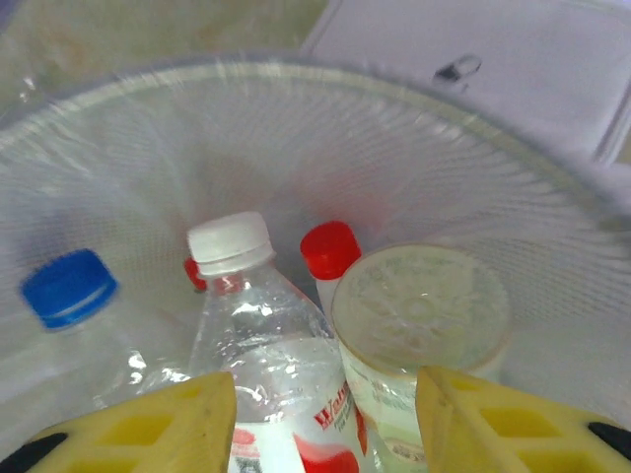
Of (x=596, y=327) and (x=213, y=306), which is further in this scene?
(x=213, y=306)

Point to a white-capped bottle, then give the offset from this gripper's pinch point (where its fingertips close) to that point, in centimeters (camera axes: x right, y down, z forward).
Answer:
(251, 335), offset (-2.8, 0.2, 5.8)

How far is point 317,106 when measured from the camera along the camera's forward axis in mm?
109

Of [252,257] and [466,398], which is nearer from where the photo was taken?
[466,398]

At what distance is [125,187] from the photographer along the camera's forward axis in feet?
0.49

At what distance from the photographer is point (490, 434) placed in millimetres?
61

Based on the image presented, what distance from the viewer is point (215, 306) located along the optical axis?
0.16 metres

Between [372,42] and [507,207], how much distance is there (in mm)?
271

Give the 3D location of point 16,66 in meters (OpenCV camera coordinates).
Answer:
(-0.396, -0.224, 0.499)

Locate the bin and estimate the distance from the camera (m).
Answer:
[297,84], 0.105 m

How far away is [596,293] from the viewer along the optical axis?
9.2 centimetres

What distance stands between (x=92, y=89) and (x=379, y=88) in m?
0.08

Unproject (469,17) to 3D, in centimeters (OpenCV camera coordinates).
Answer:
(12.5, -18.2, 31.4)

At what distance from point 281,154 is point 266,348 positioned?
74mm

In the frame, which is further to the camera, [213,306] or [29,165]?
[213,306]

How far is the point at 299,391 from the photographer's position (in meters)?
0.14

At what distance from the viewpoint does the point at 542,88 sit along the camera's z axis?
0.952ft

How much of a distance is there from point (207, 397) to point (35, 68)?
596 mm

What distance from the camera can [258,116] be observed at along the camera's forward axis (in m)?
0.12
